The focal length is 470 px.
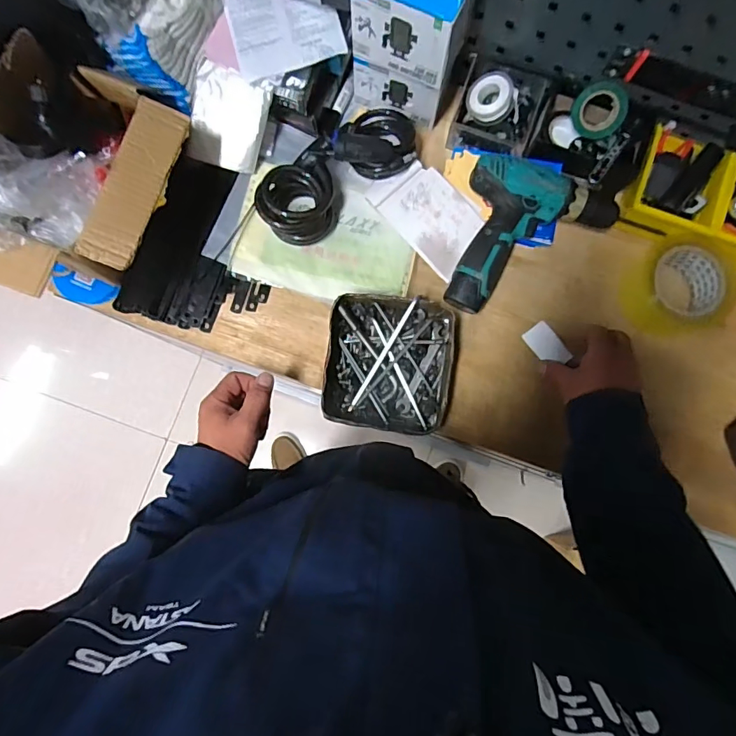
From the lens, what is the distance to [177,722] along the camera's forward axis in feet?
0.614

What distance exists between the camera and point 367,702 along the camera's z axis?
0.199 metres

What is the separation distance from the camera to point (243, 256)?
0.617 m

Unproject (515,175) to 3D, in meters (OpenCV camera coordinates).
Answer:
(0.180, -0.236, 0.579)

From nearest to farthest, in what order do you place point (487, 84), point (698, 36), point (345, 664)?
point (345, 664), point (698, 36), point (487, 84)

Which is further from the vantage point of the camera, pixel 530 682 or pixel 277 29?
pixel 277 29

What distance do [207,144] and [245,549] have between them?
0.516 metres

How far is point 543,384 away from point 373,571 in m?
0.415

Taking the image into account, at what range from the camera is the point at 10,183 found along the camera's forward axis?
445mm

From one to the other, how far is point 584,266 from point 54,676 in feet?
2.178

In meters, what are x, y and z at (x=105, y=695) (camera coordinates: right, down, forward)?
(-0.113, 0.140, 0.203)

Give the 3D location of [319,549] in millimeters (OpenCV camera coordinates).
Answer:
(-28, 105, 275)

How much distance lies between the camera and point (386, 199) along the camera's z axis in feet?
2.042

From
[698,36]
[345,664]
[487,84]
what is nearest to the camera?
[345,664]

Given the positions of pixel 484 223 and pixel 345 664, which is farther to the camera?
pixel 484 223

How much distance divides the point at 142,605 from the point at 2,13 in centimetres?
54.3

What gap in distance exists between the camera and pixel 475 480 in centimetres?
142.8

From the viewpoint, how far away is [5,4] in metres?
0.441

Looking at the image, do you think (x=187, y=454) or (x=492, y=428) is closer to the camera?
(x=187, y=454)

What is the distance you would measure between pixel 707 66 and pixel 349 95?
418 millimetres

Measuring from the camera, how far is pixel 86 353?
1.492m

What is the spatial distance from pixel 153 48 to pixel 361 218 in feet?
0.960

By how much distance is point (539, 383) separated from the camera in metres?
0.612
